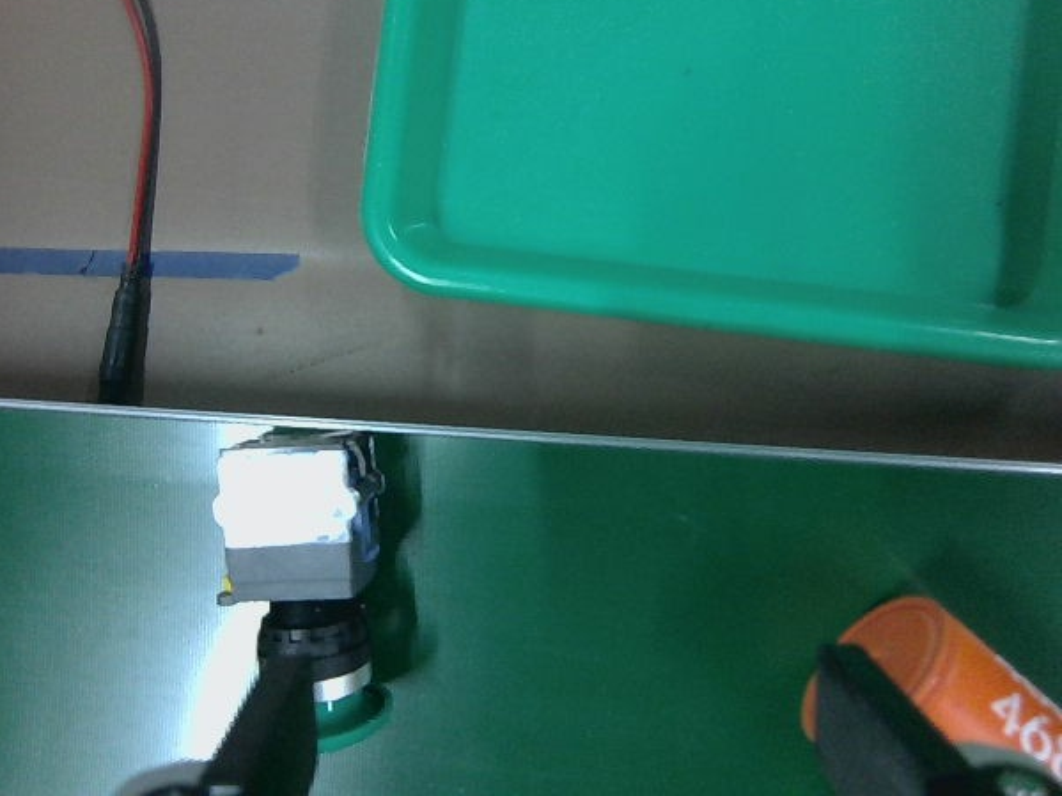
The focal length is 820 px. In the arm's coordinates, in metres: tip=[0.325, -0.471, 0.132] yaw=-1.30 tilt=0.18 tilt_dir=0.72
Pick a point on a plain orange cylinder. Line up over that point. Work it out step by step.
Plain orange cylinder: at (961, 685)
Where the gripper would land: (562, 591)
Offset right in the picture ≈ 0.086 m
Offset up in the picture ≈ -0.011 m
Picture right, in the arm's axes = (cos(yaw), sin(yaw)) = (cos(-1.30), sin(-1.30)) = (0.267, -0.964)
Picture up, in the arm's axes = (-sin(yaw), cos(yaw)) = (0.964, 0.267)
Move = offset right * picture right + offset up * picture up = 0.086 * (0.267, -0.964) + (-0.011) * (0.964, 0.267) = (0.012, -0.086) m
Target = tip + move = (0.325, -0.471) + (0.012, -0.086) = (0.337, -0.557) m
Distance to move = sqrt(0.012^2 + (-0.086)^2) = 0.087 m
Lined up already (within 0.02 m)? 0.087 >= 0.02, so no
